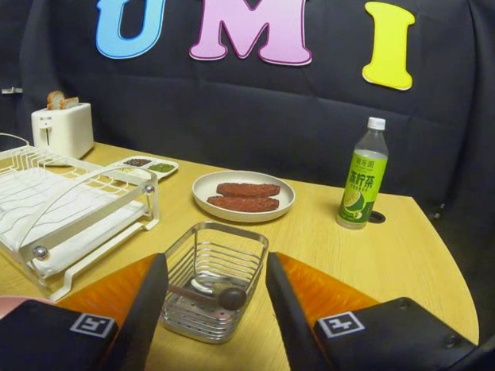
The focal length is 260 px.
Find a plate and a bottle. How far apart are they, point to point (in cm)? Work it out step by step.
Plate: at (203, 188), depth ≈ 50.5 cm
Bottle: at (369, 156), depth ≈ 35.3 cm
Offset across the image ≈ 27.2 cm
Depth offset = 50.5 − 35.3 = 15.2 cm
Straight-line distance = √(offset across the image² + depth offset²) = √(27.2² + 15.2²) = 31.2 cm
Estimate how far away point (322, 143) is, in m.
0.65
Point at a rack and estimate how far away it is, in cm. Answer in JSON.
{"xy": [98, 210], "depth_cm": 27.6}
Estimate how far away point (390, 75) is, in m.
0.56
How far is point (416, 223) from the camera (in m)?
0.38
